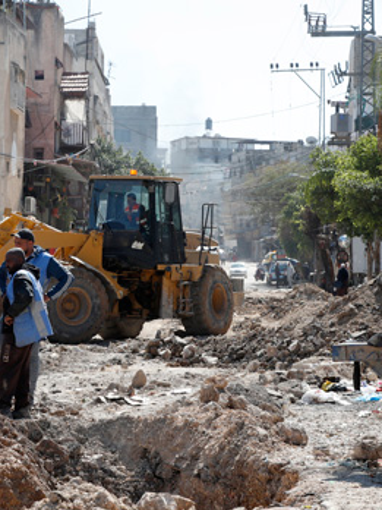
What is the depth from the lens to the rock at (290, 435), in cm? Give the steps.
Edges: (277, 430), (308, 439)
Actual span parallel to the image plane ≈ 25.0 cm
Span in pixels = √((308 − 277)² + (439 − 430)²) = 32 px
Focal length ≈ 2050 px
Distance = focal length × actual span / span in pixels = 2050 × 25.0 / 32 = 1601.6 cm
